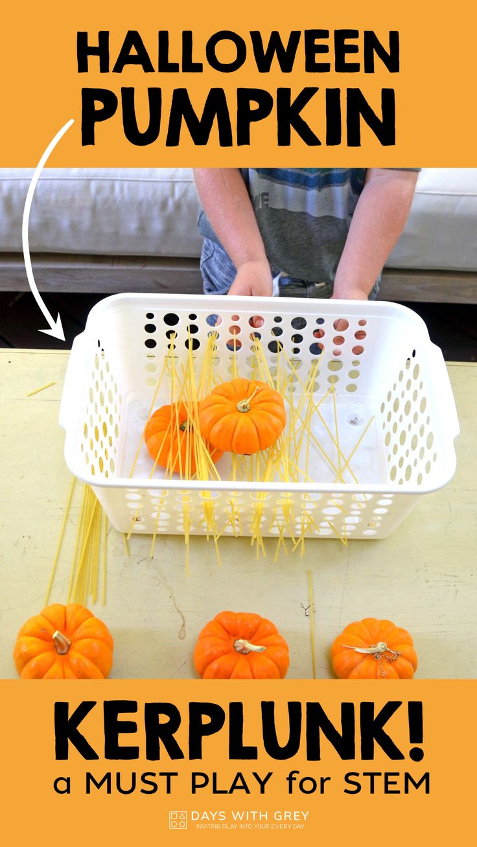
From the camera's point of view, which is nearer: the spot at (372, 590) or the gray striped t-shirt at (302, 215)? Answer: The spot at (372, 590)
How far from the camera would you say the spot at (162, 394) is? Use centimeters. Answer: 103.6 centimetres
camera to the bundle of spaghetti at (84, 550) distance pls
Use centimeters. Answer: 88.5 centimetres
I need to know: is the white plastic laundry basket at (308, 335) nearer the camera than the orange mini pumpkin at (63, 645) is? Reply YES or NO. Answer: NO
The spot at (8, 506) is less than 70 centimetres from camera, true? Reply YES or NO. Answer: NO
